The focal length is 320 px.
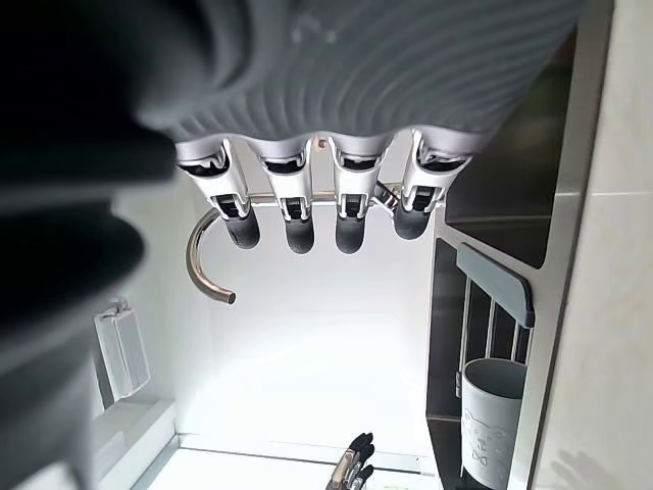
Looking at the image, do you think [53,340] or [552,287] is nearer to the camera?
[53,340]

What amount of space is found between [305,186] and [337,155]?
2.9 cm

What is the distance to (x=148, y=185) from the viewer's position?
0.063 m

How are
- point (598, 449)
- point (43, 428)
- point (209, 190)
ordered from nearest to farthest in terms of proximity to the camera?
1. point (43, 428)
2. point (209, 190)
3. point (598, 449)

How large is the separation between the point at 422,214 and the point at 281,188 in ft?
0.221

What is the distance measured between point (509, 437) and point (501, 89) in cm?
29.3

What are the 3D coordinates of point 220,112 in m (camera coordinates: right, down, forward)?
(-0.017, -0.027, 0.059)

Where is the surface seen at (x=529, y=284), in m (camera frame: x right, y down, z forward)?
(0.151, 0.016, 0.225)

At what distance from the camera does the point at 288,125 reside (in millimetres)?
67

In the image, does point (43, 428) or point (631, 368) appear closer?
point (43, 428)

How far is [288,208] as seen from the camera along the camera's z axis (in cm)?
15.6

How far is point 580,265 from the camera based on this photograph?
0.576ft

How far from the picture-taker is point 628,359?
160 mm

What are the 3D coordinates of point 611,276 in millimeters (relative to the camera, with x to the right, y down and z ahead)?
(146, 7, 157)

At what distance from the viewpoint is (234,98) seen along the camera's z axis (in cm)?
5.6

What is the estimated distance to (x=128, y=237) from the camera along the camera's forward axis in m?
0.064

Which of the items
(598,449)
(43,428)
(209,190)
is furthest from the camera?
(598,449)

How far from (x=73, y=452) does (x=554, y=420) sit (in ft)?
0.804

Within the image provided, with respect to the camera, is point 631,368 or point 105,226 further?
point 631,368

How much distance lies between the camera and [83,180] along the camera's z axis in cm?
5.0

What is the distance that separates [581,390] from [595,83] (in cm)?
16.6

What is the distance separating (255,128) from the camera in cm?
6.7
